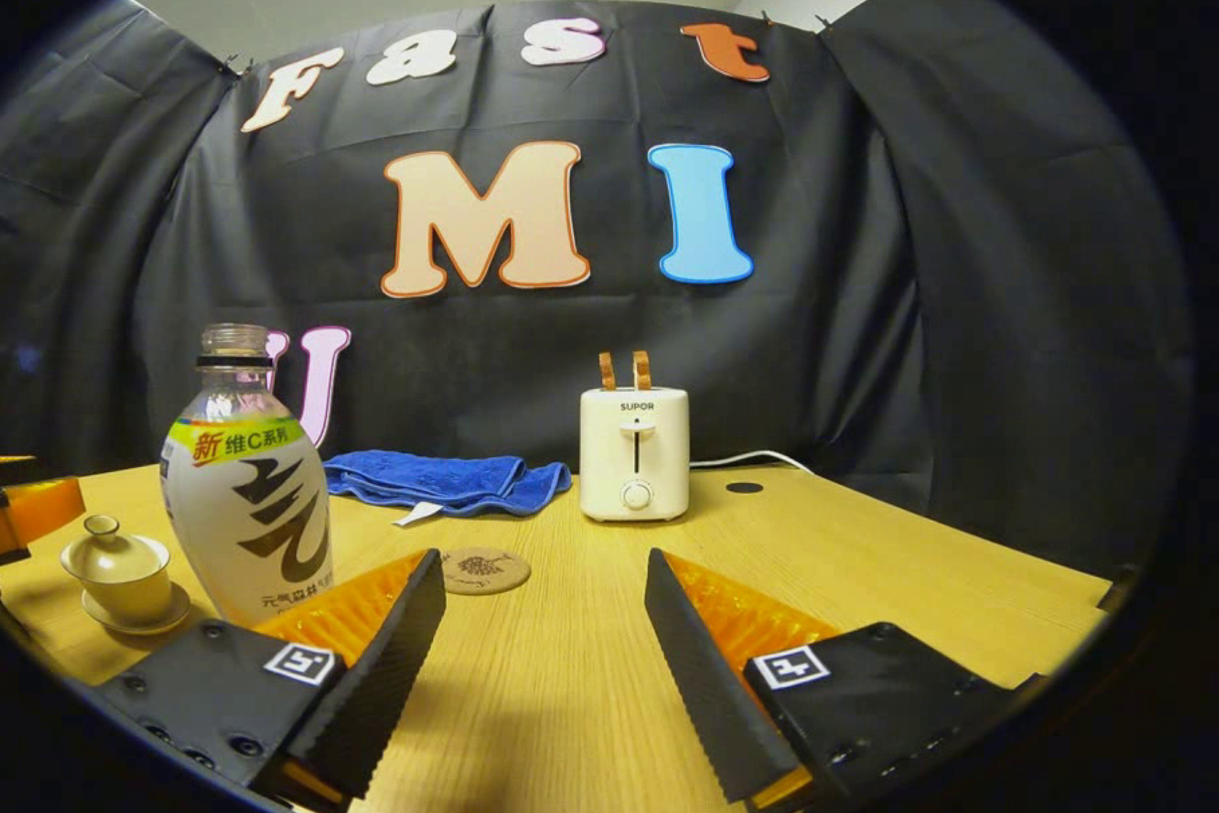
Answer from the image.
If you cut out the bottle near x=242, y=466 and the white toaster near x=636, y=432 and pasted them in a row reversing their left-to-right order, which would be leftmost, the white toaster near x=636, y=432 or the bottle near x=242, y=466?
the white toaster
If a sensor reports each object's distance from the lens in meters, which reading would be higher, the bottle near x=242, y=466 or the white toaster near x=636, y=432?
the white toaster
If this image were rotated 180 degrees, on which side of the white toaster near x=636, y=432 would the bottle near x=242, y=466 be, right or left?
right
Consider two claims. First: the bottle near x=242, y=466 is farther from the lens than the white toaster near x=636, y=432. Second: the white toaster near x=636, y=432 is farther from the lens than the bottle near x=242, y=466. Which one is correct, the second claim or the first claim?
the second claim
